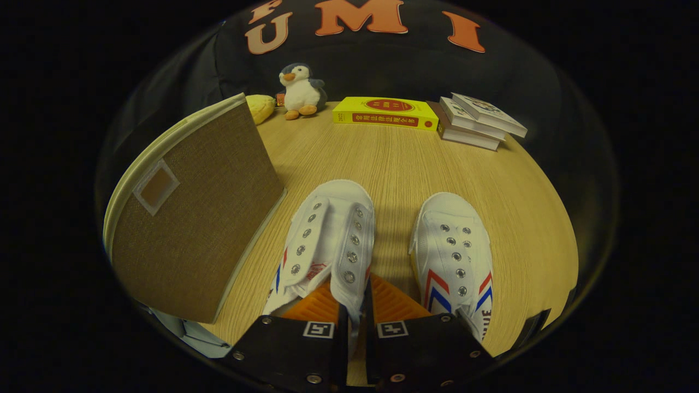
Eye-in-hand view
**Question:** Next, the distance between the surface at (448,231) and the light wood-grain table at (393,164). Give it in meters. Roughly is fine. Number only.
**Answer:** 0.18

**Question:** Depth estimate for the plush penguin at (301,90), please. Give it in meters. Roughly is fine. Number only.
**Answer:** 0.40

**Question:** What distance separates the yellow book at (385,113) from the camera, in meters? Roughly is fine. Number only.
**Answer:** 0.37

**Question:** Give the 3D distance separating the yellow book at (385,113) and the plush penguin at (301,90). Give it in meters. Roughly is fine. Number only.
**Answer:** 0.26

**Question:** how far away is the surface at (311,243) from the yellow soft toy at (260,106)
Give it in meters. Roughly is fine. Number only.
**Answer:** 0.54

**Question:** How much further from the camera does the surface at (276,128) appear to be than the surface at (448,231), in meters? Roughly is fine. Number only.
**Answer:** 0.28

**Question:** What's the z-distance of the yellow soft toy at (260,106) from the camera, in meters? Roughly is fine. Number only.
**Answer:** 0.42

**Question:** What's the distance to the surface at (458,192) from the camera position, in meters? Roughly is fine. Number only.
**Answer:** 0.24

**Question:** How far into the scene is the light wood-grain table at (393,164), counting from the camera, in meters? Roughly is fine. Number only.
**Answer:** 0.29

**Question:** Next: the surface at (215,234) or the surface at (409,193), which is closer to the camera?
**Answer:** surface at (215,234)

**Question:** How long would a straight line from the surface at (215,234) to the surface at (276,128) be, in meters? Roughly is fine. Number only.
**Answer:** 0.42

